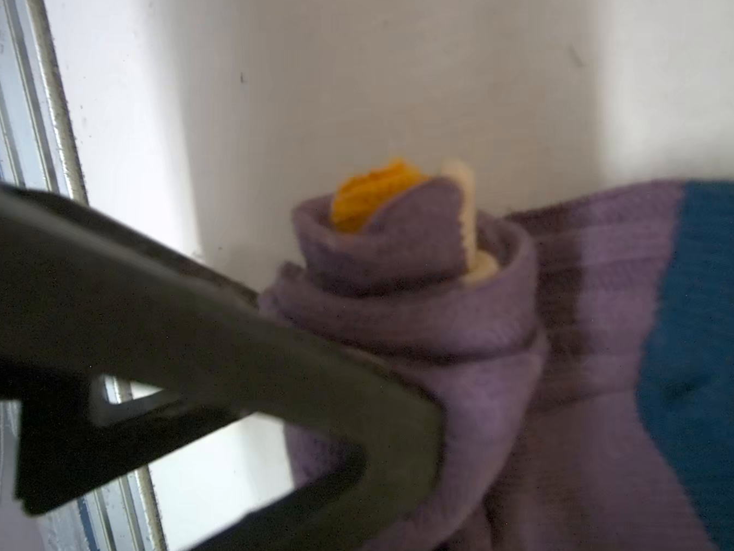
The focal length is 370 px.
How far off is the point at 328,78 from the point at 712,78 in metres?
0.082

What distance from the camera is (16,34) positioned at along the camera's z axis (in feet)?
0.535

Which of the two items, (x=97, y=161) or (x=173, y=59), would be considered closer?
(x=173, y=59)

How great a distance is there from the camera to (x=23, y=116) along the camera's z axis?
171mm

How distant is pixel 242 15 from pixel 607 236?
113 mm

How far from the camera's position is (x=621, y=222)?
7.2 cm

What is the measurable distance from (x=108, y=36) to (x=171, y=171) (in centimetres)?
5.5

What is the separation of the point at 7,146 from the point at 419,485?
240mm

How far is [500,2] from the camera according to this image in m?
0.080

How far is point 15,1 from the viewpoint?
0.523ft

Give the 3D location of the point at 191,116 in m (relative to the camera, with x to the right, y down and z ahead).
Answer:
(-0.060, -0.051, 0.127)

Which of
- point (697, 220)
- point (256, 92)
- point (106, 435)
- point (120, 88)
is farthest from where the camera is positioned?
point (120, 88)

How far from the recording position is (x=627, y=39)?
71 mm

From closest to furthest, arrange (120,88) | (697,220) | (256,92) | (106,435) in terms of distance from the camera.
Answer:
(697,220), (106,435), (256,92), (120,88)

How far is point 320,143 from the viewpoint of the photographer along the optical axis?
106mm

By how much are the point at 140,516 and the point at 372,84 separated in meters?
0.220

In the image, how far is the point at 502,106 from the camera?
0.083 m

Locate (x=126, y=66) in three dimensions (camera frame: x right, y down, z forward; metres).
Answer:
(-0.090, -0.073, 0.138)

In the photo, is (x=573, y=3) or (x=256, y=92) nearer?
(x=573, y=3)

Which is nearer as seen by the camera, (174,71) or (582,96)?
(582,96)

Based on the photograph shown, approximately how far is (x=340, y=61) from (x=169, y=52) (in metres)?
0.069

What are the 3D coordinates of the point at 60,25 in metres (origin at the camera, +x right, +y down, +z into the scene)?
(-0.126, -0.096, 0.152)

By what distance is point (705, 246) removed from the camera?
66 mm
